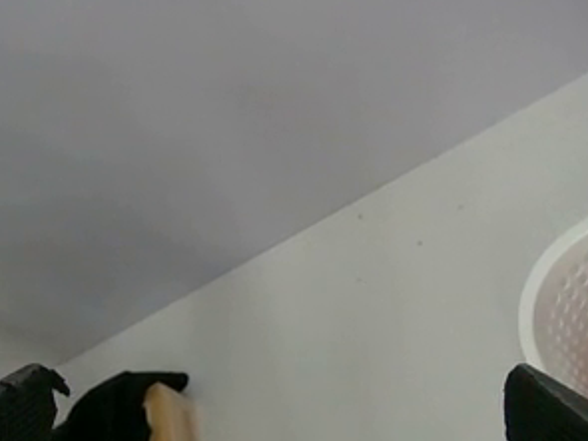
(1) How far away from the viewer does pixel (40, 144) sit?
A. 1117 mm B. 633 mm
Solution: B.
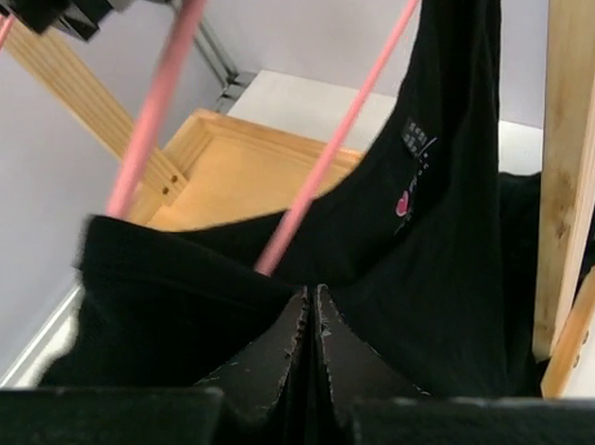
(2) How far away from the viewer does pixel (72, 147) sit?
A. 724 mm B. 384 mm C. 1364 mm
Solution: A.
